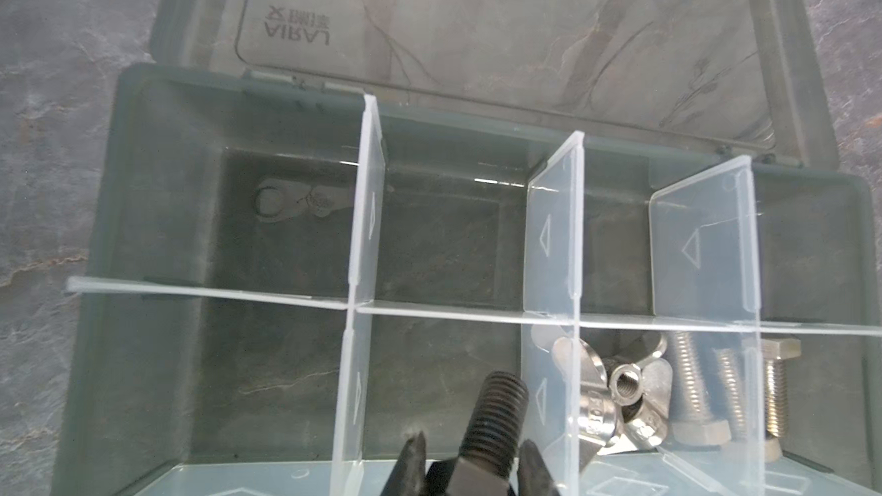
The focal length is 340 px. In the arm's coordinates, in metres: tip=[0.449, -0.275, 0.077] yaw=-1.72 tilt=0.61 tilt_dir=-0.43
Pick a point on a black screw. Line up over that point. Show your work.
Black screw: pixel (487, 435)
Where the gripper would land: (469, 458)
Gap right in the picture ≈ 0.004 m
Gap up in the picture ≈ 0.007 m
Picture right, in the arm's axes = (cos(yaw), sin(yaw)) = (cos(-1.72), sin(-1.72)) = (-0.149, -0.989)
Picture up, in the arm's axes = (-sin(yaw), cos(yaw)) = (0.989, -0.149)
Move = gap right × picture right + gap up × picture up = 0.004 × (-0.149, -0.989) + 0.007 × (0.989, -0.149) = (0.006, -0.005) m
New position = tip + move = (0.449, -0.275) + (0.006, -0.005) = (0.455, -0.280) m
Length of the move = √(0.006² + (-0.005)²) = 0.008 m
Already lined up (within 0.02 m)? 0.008 < 0.02, so yes
